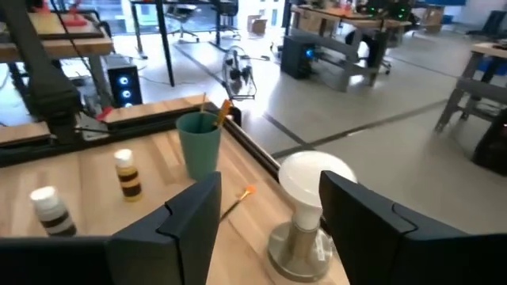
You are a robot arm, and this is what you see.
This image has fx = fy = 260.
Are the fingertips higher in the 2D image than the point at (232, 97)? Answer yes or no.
No.
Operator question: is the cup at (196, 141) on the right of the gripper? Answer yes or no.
no
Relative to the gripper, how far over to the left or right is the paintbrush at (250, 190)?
That's 1.3 cm to the left.
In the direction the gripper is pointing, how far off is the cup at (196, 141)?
Estimated 34.2 cm.
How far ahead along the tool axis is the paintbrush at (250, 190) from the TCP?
Around 35.3 cm to go.
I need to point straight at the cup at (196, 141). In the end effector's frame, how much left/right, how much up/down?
Go 11.2 cm to the left and 11.0 cm down.
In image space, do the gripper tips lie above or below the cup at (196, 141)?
The gripper tips appear below the cup at (196, 141) in the image.
